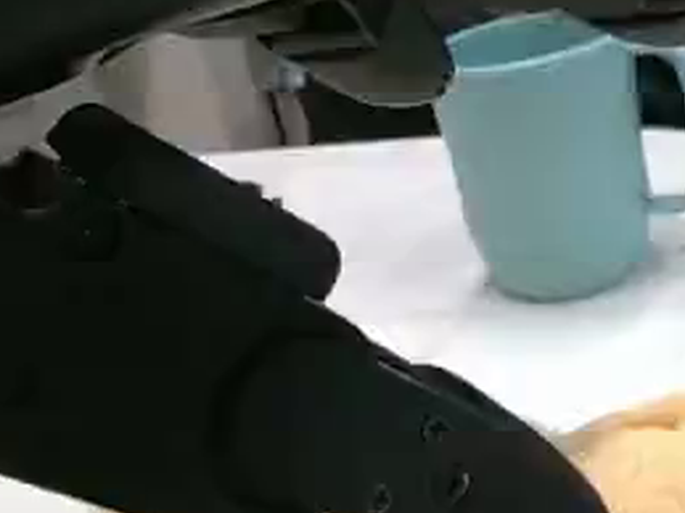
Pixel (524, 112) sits 34.8 cm from the camera.
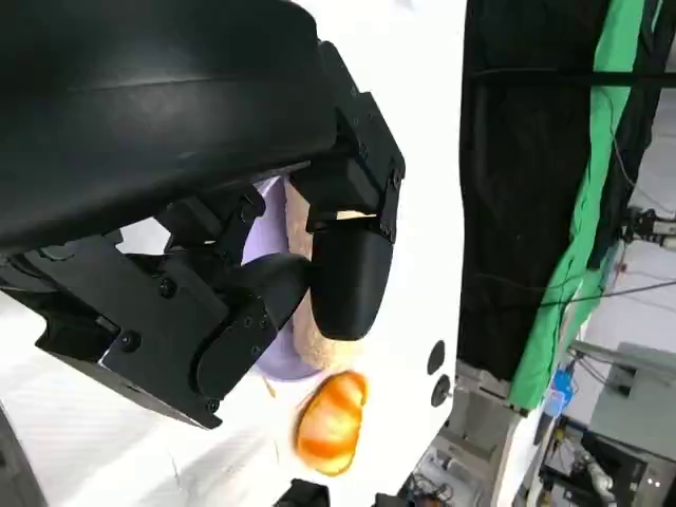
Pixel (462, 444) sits 118.8 cm from the camera.
